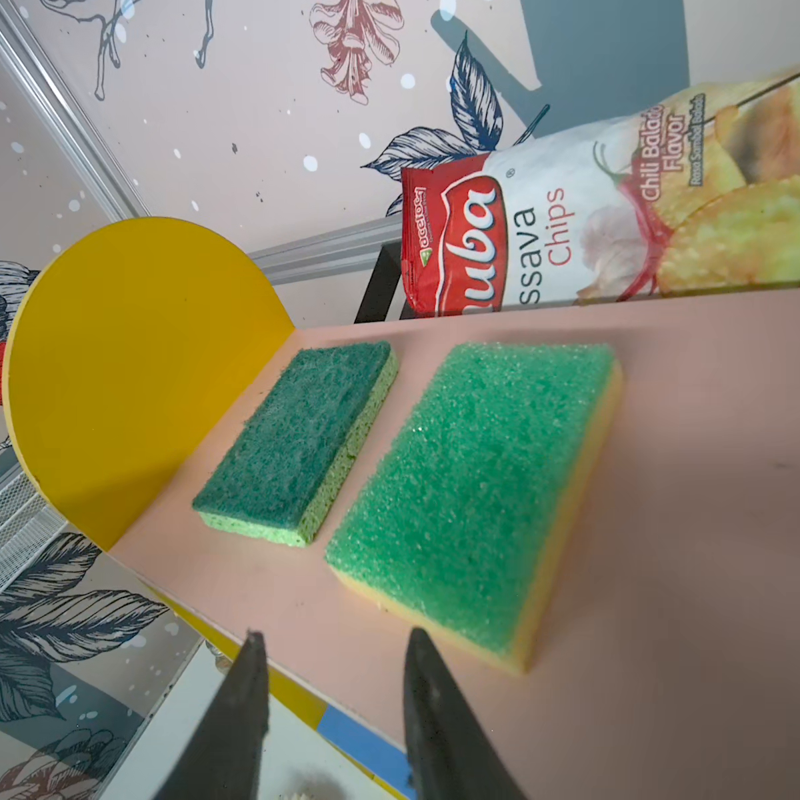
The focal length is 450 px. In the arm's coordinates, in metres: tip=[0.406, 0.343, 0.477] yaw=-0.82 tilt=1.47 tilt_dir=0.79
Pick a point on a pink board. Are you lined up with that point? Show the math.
Pink board: pixel (758, 648)
Spot straight below the gripper: (414, 762)
Offset right in the picture ≈ 0.091 m
Offset up in the picture ≈ 0.007 m
Picture right, in the arm's axes = (cos(yaw), sin(yaw)) = (cos(-0.82), sin(-0.82)) = (0.682, -0.731)
Picture up, in the arm's axes = (-sin(yaw), cos(yaw)) = (0.731, 0.682)
Move = offset right * picture right + offset up * picture up = 0.091 * (0.682, -0.731) + 0.007 * (0.731, 0.682) = (0.067, -0.062) m
Target = tip + move = (0.406, 0.343) + (0.067, -0.062) = (0.473, 0.281) m
Length of the move = sqrt(0.067^2 + (-0.062)^2) = 0.091 m
Lined up (within 0.02 m)? 0.091 >= 0.02, so no
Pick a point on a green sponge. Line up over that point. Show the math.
Green sponge: pixel (269, 493)
Spot straight below the gripper: (414, 762)
Offset right in the picture ≈ -0.047 m
Offset up in the picture ≈ 0.097 m
Picture right, in the arm's axes = (cos(yaw), sin(yaw)) = (cos(-0.82), sin(-0.82)) = (0.682, -0.731)
Picture up, in the arm's axes = (-sin(yaw), cos(yaw)) = (0.731, 0.682)
Move = offset right * picture right + offset up * picture up = -0.047 * (0.682, -0.731) + 0.097 * (0.731, 0.682) = (0.039, 0.101) m
Target = tip + move = (0.406, 0.343) + (0.039, 0.101) = (0.445, 0.444) m
Length of the move = sqrt(0.039^2 + 0.101^2) = 0.108 m
Lined up before moving (within 0.02 m)? 0.108 >= 0.02, so no
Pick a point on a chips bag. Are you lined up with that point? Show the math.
Chips bag: pixel (740, 187)
Spot straight below the gripper: (414, 762)
Offset right in the picture ≈ 0.197 m
Offset up in the picture ≈ 0.168 m
Picture right, in the arm's axes = (cos(yaw), sin(yaw)) = (cos(-0.82), sin(-0.82)) = (0.682, -0.731)
Picture up, in the arm's axes = (-sin(yaw), cos(yaw)) = (0.731, 0.682)
Move = offset right * picture right + offset up * picture up = 0.197 * (0.682, -0.731) + 0.168 * (0.731, 0.682) = (0.257, -0.029) m
Target = tip + move = (0.406, 0.343) + (0.257, -0.029) = (0.663, 0.314) m
Length of the move = sqrt(0.257^2 + (-0.029)^2) = 0.259 m
Lined up (within 0.02 m)? 0.259 >= 0.02, so no
